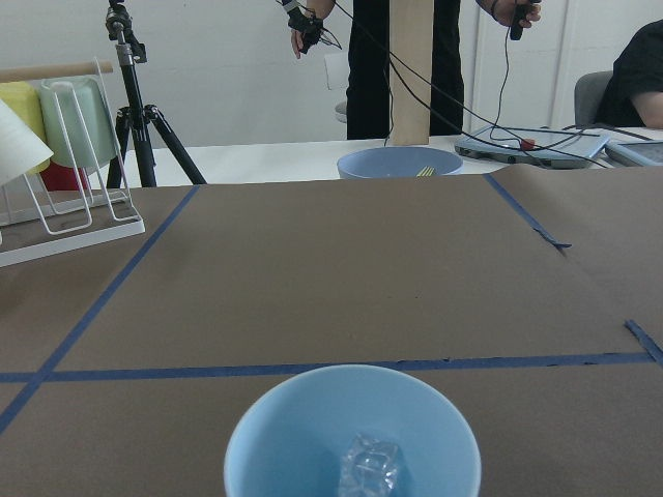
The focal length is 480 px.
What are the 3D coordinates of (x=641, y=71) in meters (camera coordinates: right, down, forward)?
(0.859, -0.498, 1.329)

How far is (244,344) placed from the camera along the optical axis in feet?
1.110

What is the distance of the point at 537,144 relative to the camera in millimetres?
1081

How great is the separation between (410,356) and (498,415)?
0.068 meters

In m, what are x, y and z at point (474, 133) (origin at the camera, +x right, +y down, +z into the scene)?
(0.352, -0.292, 1.186)

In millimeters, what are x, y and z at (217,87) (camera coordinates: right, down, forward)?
(-562, -800, 2352)

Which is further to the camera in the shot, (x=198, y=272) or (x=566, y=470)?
(x=198, y=272)

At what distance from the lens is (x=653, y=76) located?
131.1 cm

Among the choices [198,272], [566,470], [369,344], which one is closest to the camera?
[566,470]

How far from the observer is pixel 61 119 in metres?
0.486

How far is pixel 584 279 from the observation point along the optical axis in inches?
15.68

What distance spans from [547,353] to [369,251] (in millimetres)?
194

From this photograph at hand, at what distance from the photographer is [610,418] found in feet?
0.863

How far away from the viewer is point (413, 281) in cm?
40.7

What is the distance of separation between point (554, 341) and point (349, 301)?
149mm

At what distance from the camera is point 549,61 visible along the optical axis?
7.752 feet

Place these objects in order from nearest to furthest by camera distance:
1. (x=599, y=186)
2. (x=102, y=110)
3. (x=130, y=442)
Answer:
(x=130, y=442) → (x=102, y=110) → (x=599, y=186)

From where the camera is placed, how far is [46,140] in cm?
51.1

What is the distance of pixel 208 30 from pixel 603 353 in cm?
234.5

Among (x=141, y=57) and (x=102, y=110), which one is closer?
(x=102, y=110)

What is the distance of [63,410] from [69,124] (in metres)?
0.326

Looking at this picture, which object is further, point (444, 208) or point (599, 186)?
point (599, 186)

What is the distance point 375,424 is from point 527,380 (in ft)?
0.491
